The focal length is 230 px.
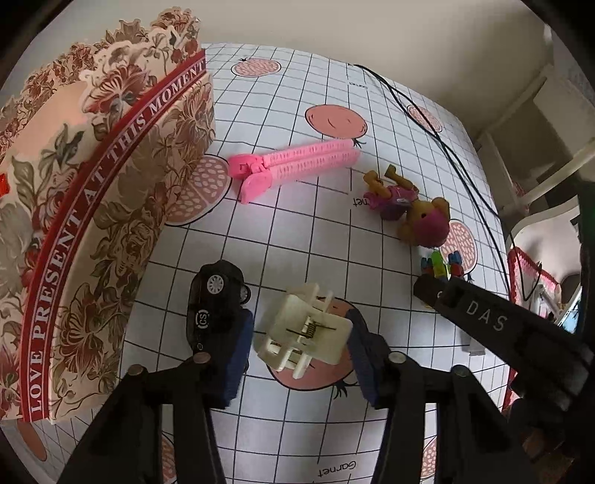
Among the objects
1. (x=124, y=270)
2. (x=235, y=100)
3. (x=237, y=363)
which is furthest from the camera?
(x=235, y=100)

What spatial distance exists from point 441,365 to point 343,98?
1.008 feet

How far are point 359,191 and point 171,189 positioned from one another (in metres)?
0.147

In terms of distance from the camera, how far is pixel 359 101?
0.234 meters

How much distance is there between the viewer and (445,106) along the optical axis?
1.037 ft

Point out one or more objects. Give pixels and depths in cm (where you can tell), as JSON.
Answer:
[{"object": "floral container", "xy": [93, 209]}, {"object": "pink hair clip", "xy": [294, 168], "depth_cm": 15.4}, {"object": "gridded tabletop", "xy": [298, 231], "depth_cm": 16.2}]

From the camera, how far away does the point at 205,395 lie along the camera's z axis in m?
0.062

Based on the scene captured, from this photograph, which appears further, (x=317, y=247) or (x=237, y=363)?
(x=317, y=247)

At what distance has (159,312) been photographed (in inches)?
4.97

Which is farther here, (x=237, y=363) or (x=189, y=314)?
(x=189, y=314)

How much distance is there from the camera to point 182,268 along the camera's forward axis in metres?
0.138

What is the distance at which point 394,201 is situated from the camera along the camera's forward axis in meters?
0.158

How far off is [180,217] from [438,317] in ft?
0.726

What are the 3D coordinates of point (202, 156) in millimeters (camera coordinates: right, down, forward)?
(-78, -82, 165)

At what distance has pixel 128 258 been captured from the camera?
10.6cm

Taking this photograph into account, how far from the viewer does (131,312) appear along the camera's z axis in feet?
0.398

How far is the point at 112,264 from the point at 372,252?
173mm

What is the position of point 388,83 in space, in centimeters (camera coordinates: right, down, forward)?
(14.3, -26.9, 26.0)
